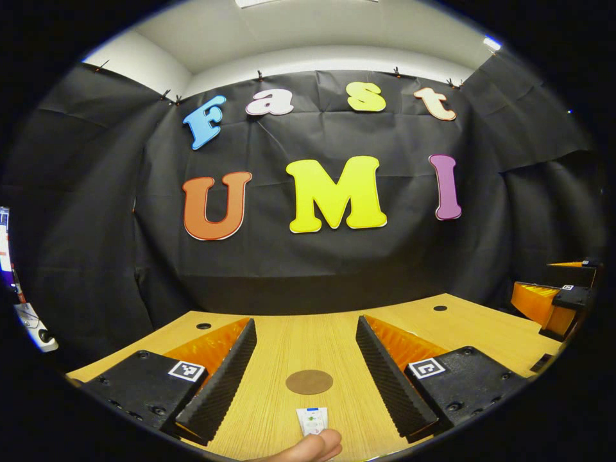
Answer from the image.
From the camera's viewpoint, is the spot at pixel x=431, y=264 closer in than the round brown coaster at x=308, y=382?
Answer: no
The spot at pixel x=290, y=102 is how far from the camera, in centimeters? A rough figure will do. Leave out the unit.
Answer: 75
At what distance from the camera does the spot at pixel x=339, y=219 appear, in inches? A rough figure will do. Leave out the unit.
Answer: 27
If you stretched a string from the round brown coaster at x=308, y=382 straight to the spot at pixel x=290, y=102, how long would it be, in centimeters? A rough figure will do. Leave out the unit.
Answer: 109
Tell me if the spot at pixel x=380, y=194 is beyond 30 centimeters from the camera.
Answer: yes
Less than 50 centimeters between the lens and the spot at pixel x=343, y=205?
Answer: no
